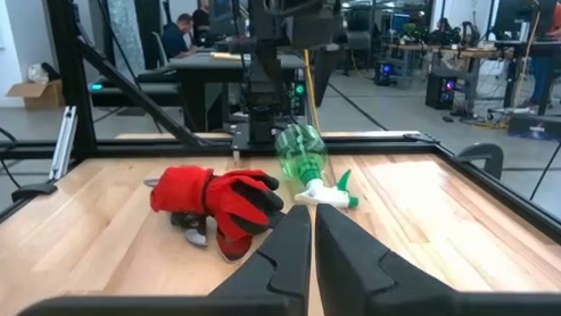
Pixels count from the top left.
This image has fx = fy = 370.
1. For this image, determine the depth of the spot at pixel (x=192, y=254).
43.1 centimeters
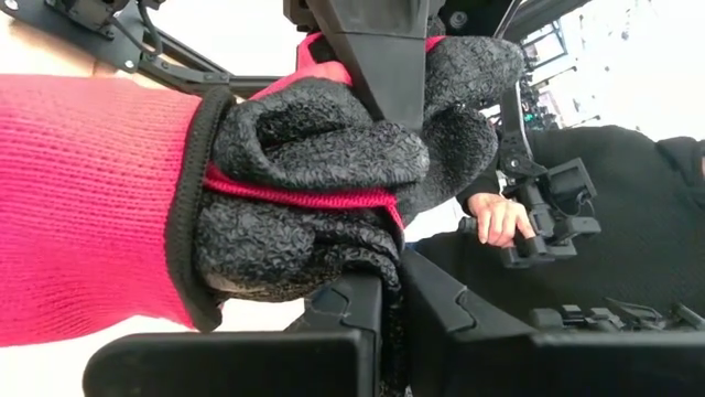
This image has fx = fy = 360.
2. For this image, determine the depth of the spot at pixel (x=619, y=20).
360.9 centimeters
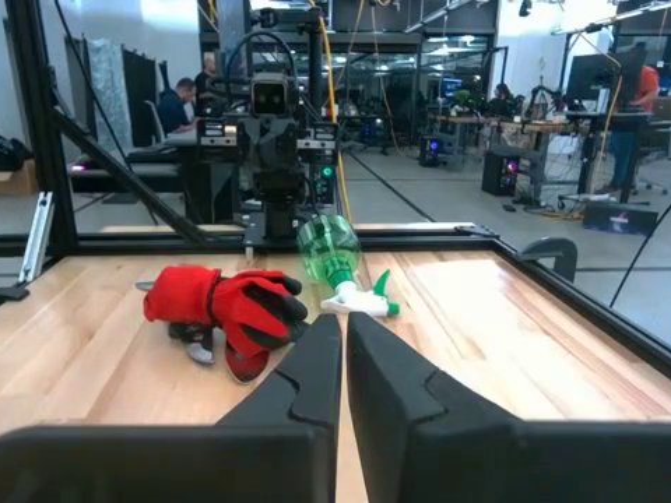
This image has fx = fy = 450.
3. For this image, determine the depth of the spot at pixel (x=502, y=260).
75.1 centimeters
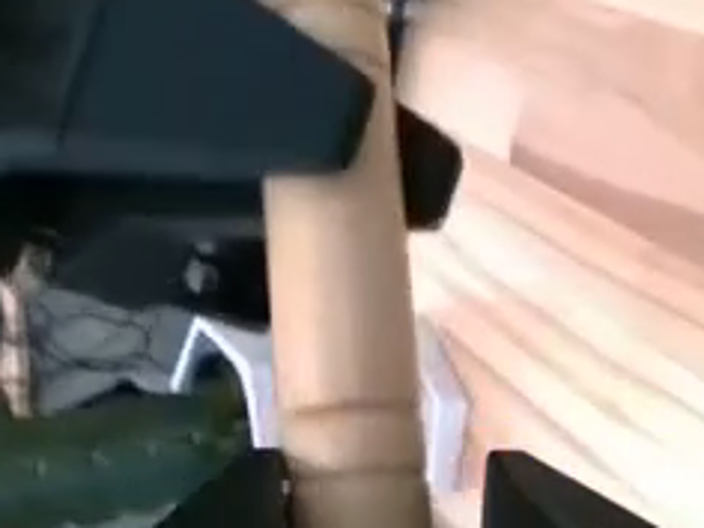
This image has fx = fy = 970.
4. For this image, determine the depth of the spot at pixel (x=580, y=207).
49.4 centimeters
